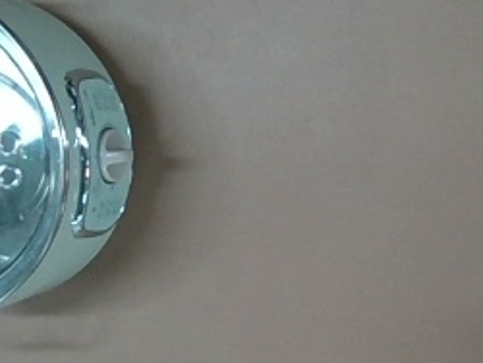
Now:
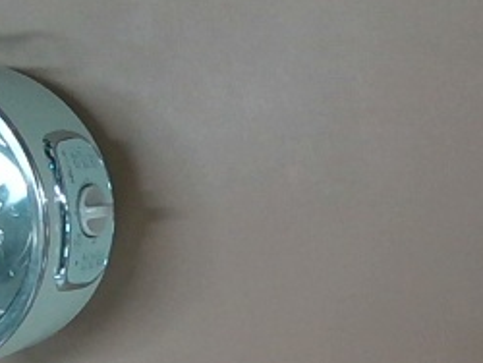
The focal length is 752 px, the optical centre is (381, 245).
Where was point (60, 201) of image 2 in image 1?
[81, 144]
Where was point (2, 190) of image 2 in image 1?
[15, 130]
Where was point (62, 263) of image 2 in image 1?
[80, 209]
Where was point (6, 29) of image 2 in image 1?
out of view
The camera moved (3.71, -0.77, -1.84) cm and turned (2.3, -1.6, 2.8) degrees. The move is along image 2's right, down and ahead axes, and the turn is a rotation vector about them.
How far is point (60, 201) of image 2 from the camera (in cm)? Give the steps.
Match in image 1: (81, 144)
Lens distortion: small
Without the rotation = (81, 144) rotated by (-2.3, 1.6, -2.8) degrees = (103, 190)
Shift in x = 103 - 60 = 43 px
Pixels from centre = 103 - 381 = -278 px
Depth = (focal length * move right - pixels from centre * move ahead) / shift = (752 * 3.71 - (-278) * (-1.84)) / 43 = (2789.92 - 511.52) / 43 = 2278.4 / 43 = 53.0 cm
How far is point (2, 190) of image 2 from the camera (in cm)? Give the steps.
Match in image 1: (15, 130)
Lens distortion: small
Without the rotation = (15, 130) rotated by (-2.3, 1.6, -2.8) degrees = (38, 179)
Shift in x = 38 - 2 = 36 px
Pixels from centre = 38 - 381 = -343 px
Depth = (focal length * move right - pixels from centre * move ahead) / shift = (752 * 3.71 - (-343) * (-1.84)) / 36 = (2789.92 - 631.12) / 36 = 2158.8 / 36 = 60.0 cm
